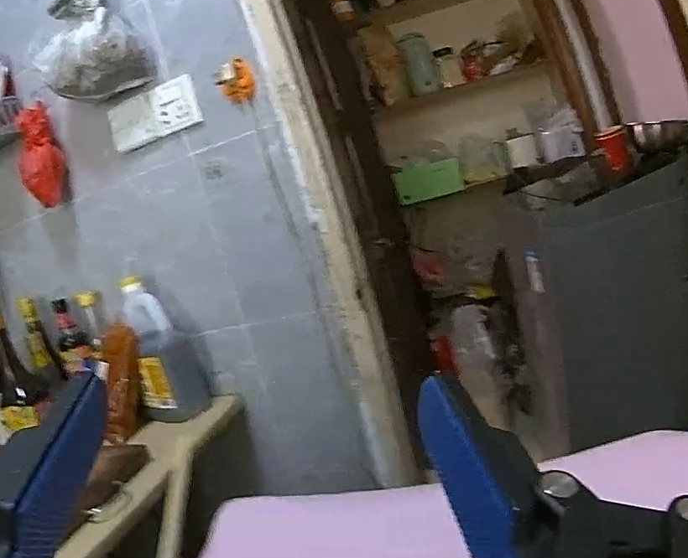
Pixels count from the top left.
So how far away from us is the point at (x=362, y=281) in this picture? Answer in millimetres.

Around 825 millimetres

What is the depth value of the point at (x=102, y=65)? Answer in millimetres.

Around 696 millimetres

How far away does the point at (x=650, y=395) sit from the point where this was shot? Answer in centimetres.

Around 109.0 centimetres

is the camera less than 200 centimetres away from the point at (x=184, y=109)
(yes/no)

Yes

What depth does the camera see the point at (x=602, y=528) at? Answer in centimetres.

Around 7.6 centimetres

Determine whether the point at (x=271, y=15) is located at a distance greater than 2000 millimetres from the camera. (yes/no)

No

